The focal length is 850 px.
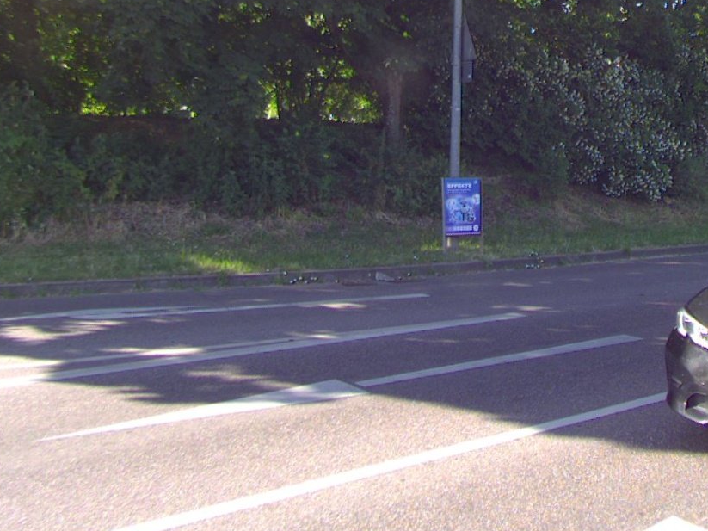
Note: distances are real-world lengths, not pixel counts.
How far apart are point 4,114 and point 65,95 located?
3.90m

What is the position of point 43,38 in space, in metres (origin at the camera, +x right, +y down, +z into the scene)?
(-6.65, -4.77, 19.18)

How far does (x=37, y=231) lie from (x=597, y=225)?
10278 millimetres

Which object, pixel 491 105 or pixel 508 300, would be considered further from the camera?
pixel 491 105

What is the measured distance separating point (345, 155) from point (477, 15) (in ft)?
13.8

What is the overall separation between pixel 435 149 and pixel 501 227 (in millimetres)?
3528

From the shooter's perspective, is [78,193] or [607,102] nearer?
[78,193]

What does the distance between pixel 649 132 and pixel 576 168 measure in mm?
2554

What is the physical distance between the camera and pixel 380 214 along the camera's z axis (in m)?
15.6

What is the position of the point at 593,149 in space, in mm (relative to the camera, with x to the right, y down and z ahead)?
(5586, -2560, 19267)

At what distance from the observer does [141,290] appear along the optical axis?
10.8m

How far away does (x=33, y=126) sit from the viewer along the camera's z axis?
14134 mm

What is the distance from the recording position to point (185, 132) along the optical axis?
1711cm

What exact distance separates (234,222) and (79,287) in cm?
399

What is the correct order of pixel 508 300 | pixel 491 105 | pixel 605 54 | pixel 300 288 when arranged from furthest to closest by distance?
pixel 605 54 > pixel 491 105 > pixel 300 288 > pixel 508 300

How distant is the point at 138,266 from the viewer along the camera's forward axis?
447 inches

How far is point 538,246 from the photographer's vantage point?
14.0 meters

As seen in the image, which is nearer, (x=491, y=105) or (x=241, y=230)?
(x=241, y=230)

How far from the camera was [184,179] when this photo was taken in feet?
51.0

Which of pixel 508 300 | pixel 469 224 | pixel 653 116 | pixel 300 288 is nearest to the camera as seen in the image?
pixel 508 300

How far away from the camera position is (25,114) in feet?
46.7

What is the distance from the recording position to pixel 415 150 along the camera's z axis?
16.4m

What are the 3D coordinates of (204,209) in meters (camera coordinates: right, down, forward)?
(-2.42, -0.91, 14.62)
